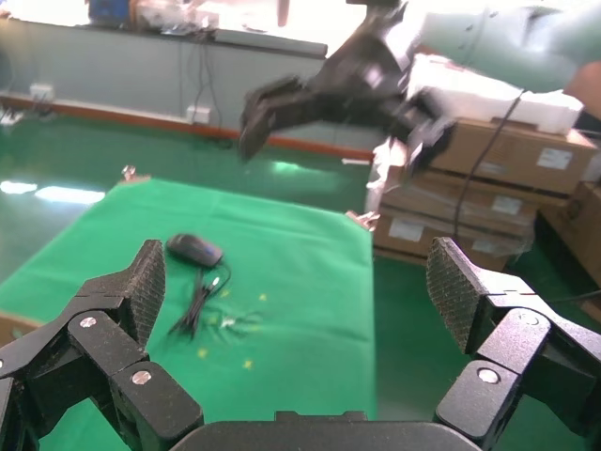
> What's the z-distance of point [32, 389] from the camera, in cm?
The camera is 9 centimetres from point [32, 389].
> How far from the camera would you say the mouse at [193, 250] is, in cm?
I'd say 65 centimetres.
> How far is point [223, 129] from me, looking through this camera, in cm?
Maybe 299 centimetres.
